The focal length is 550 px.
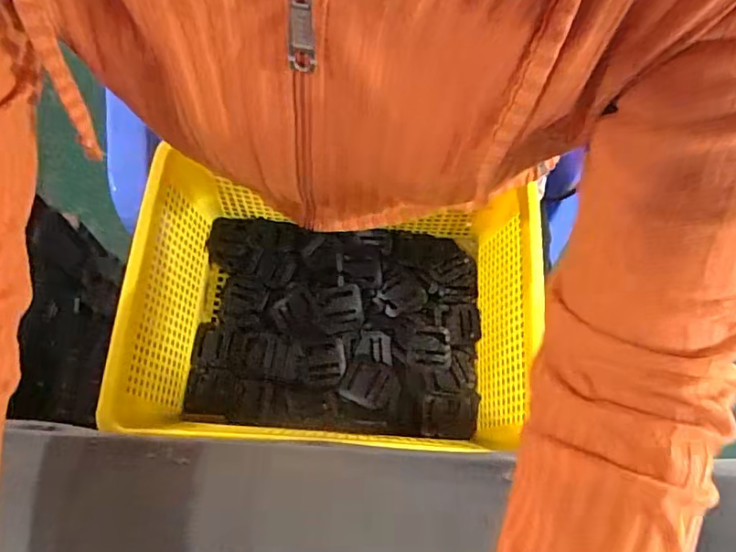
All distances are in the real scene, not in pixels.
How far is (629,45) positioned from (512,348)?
0.928ft

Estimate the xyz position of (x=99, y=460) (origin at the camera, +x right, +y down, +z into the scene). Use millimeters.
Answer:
(-165, 114, 342)

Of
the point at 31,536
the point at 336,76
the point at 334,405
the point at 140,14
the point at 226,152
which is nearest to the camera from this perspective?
the point at 140,14

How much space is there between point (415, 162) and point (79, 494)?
0.278 m

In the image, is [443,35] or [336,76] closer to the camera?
[443,35]

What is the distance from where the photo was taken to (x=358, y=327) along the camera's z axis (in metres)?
0.483

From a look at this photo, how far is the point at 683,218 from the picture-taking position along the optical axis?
203 millimetres

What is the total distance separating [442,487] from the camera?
0.338m

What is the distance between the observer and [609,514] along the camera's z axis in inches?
8.59

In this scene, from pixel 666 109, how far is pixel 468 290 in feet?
1.056

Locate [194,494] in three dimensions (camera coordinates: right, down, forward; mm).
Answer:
(-104, 132, 332)

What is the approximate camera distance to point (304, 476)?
1.143ft

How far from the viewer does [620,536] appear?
8.43 inches

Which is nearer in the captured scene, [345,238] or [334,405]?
[334,405]

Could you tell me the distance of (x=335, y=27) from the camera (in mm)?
207

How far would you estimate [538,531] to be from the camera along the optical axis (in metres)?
0.236

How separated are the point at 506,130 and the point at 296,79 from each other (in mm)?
87

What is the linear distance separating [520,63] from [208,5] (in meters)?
0.112

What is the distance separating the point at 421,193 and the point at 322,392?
0.738 ft

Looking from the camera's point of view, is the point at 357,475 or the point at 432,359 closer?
the point at 357,475

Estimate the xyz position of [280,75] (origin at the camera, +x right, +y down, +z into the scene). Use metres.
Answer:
(-0.035, -0.081, 0.227)

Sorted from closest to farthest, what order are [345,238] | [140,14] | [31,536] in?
[140,14]
[31,536]
[345,238]

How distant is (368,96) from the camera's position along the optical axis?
233 millimetres
